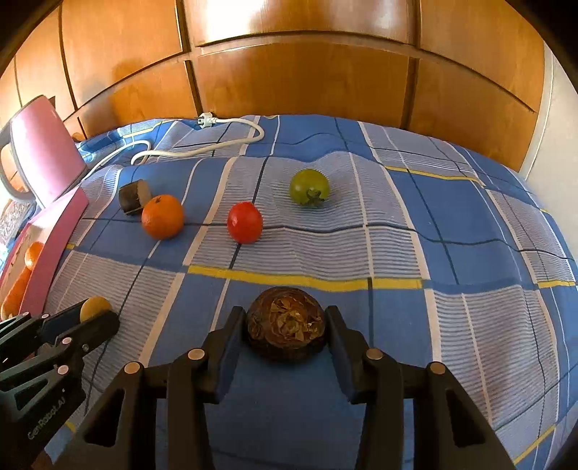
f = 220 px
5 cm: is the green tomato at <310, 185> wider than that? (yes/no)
No.
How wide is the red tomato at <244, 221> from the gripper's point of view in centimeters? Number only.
2.5
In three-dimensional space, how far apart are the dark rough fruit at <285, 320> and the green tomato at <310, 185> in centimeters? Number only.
10.8
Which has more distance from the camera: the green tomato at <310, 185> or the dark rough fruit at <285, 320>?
green tomato
